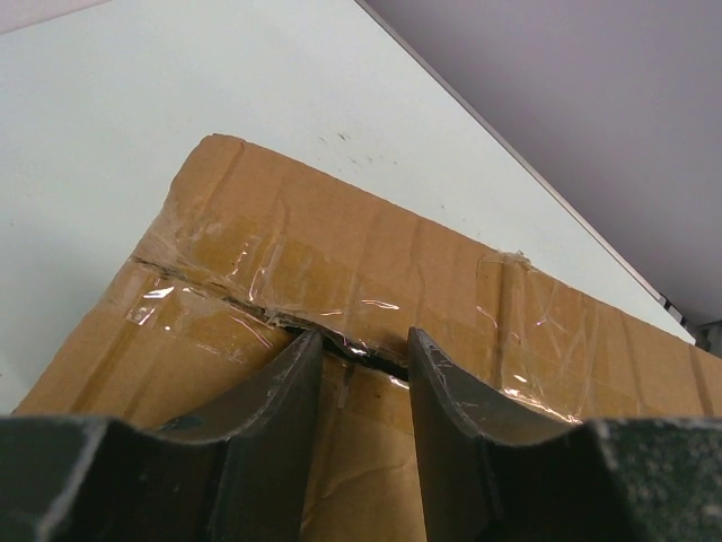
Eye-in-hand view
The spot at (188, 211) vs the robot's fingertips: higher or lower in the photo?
Higher
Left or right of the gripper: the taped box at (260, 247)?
Left
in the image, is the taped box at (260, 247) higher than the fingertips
Yep
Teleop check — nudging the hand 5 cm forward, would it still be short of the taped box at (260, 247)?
Nope
